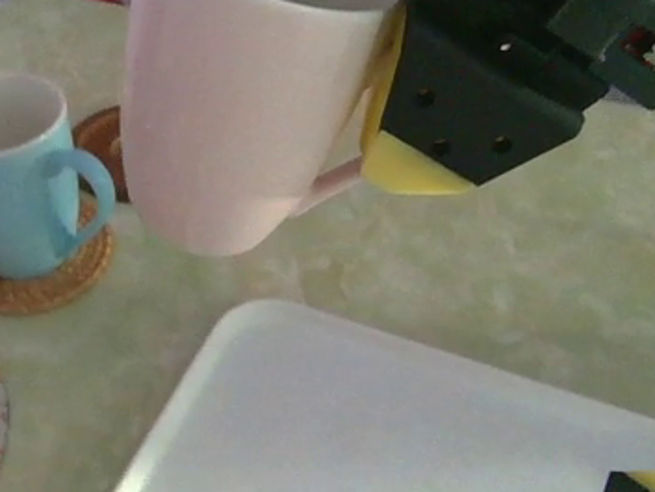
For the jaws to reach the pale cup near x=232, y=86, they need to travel 3 mm to the left, 7 mm up and 134 mm forward.
